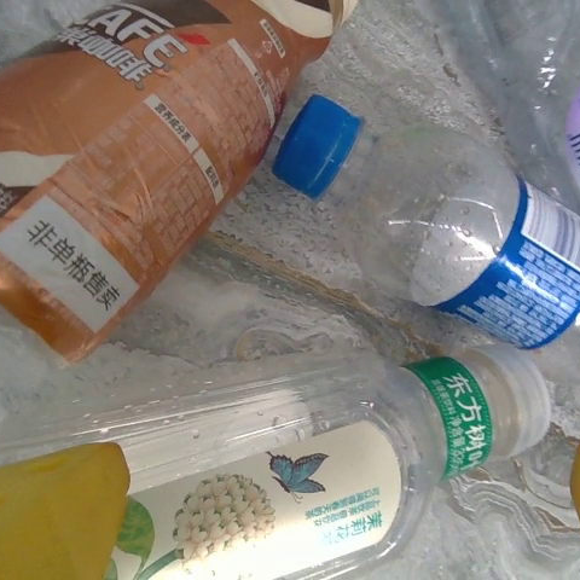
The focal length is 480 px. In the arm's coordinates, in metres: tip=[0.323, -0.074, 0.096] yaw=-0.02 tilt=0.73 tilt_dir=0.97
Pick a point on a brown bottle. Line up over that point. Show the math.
Brown bottle: at (116, 157)
Going straight down, the gripper lands at: (309, 452)
Offset right in the picture ≈ -0.044 m
Offset up in the picture ≈ 0.064 m
Picture right, in the arm's axes = (cos(yaw), sin(yaw)) = (cos(-0.02), sin(-0.02)) = (1.000, -0.020)
Picture up, in the arm's axes = (-sin(yaw), cos(yaw)) = (0.020, 1.000)
Move = offset right × picture right + offset up × picture up = -0.044 × (1.000, -0.020) + 0.064 × (0.020, 1.000) = (-0.043, 0.065) m
New position = tip + move = (0.323, -0.074) + (-0.043, 0.065) = (0.280, -0.009) m
Distance to move = √((-0.043)² + 0.065²) = 0.078 m
Lined up to begin with (within 0.02 m)? 0.078 ≥ 0.02, so no
